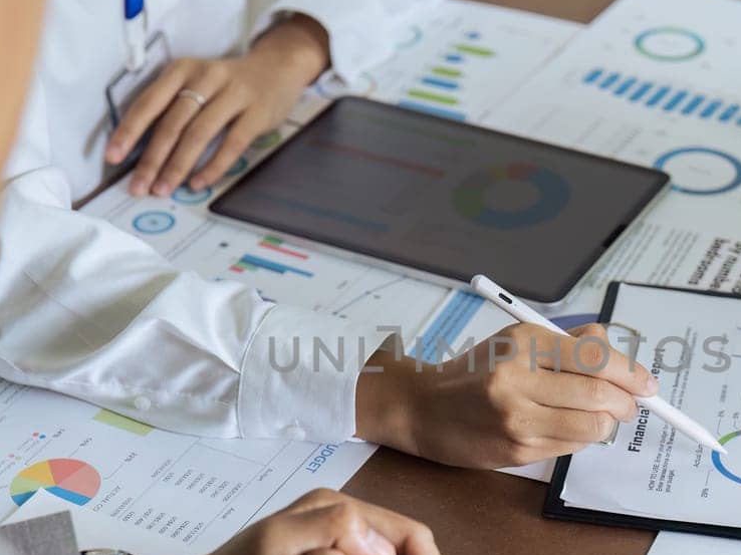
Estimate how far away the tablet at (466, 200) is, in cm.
123.9
